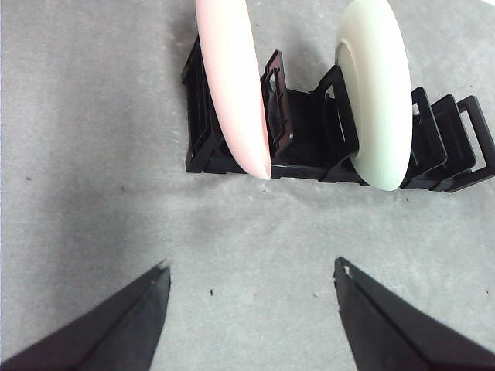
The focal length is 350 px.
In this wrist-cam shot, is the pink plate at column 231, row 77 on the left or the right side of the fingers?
left
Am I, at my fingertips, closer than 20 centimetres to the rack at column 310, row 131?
No.
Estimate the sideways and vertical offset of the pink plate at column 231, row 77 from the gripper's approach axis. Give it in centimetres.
left: 1.6, up: 5.6
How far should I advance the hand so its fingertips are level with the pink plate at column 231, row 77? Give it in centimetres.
15.0
